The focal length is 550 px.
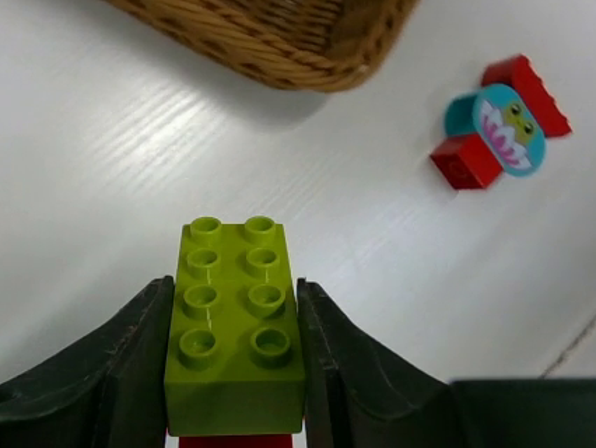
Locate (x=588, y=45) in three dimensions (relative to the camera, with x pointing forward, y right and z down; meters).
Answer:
(0.408, 0.210, -0.129)

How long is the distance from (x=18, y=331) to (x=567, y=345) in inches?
14.65

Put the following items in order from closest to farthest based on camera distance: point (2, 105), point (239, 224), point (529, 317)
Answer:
point (239, 224) < point (2, 105) < point (529, 317)

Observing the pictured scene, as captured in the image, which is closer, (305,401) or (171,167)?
(305,401)

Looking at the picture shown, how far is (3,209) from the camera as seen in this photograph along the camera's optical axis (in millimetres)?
280

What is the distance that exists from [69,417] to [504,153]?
1.091 feet

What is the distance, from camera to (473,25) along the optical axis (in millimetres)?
375

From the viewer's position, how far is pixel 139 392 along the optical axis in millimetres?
100

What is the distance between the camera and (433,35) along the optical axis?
1.194ft

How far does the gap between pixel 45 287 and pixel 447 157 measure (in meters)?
0.251

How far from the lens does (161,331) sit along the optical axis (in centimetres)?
12.3

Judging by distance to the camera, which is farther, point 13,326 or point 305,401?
point 13,326

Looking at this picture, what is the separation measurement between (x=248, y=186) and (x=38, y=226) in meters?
0.119

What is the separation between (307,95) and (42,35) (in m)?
0.153

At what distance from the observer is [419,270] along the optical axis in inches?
14.50

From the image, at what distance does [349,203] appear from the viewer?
1.144 feet

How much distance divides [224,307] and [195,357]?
22 mm

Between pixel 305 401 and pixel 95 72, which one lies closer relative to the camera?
pixel 305 401

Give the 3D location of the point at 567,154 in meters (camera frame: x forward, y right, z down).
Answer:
(0.406, 0.194, -0.050)

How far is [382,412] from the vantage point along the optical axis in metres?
0.061

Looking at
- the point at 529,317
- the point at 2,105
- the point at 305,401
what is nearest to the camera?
the point at 305,401

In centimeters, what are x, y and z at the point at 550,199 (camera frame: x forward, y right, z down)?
(40.3, 18.0, -1.7)

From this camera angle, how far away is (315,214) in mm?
341
